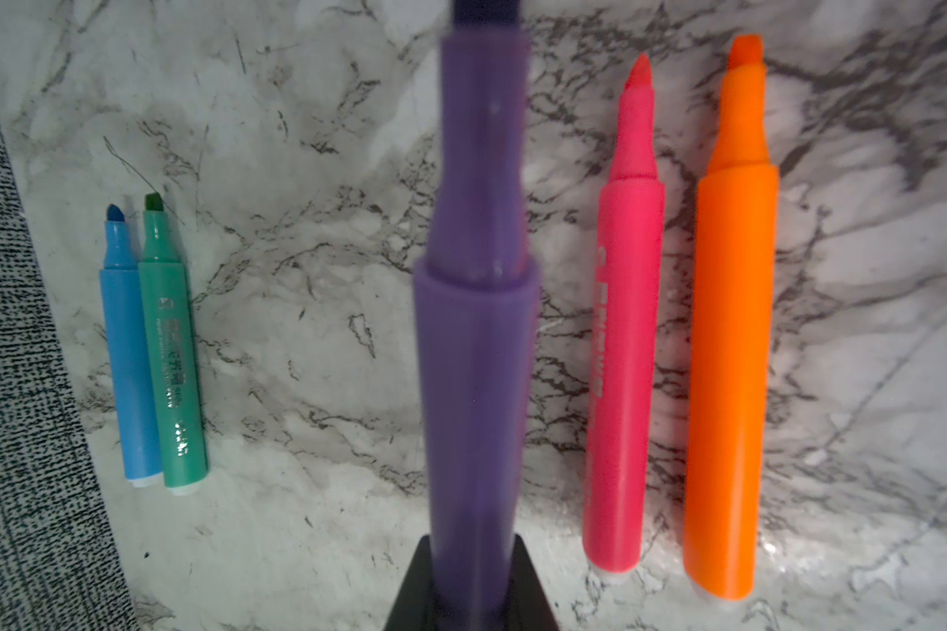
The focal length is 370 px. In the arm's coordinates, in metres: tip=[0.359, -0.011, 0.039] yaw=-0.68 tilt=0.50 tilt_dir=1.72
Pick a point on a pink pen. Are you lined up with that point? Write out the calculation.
Pink pen: at (632, 196)
Going straight down, the gripper lands at: (465, 552)
Gap right in the image: about 0.035 m
Gap up in the image: about 0.082 m
Image right, in the arm's axes = (cos(yaw), sin(yaw)) = (cos(-0.68), sin(-0.68)) = (0.778, -0.629)
Image up, in the arm's axes = (-sin(yaw), cos(yaw)) = (0.629, 0.778)
Move = gap right * image right + gap up * image up = 0.035 * (0.778, -0.629) + 0.082 * (0.629, 0.778) = (0.079, 0.042) m
Goal = tip + move = (0.359, -0.011) + (0.079, 0.042) = (0.438, 0.031) m
Length of the move = sqrt(0.079^2 + 0.042^2) = 0.089 m
Lined up (within 0.02 m)? 0.089 >= 0.02, so no
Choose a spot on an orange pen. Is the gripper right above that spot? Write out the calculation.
Orange pen: at (740, 184)
Going straight down, the gripper lands at: (465, 552)
Gap right in the image: about 0.056 m
Gap up in the image: about 0.083 m
Image right, in the arm's axes = (cos(yaw), sin(yaw)) = (cos(-0.68), sin(-0.68)) = (0.778, -0.629)
Image up, in the arm's axes = (-sin(yaw), cos(yaw)) = (0.629, 0.778)
Move = gap right * image right + gap up * image up = 0.056 * (0.778, -0.629) + 0.083 * (0.629, 0.778) = (0.096, 0.029) m
Goal = tip + move = (0.359, -0.011) + (0.096, 0.029) = (0.455, 0.018) m
Length of the move = sqrt(0.096^2 + 0.029^2) = 0.100 m
Lined up (within 0.02 m)? 0.100 >= 0.02, so no
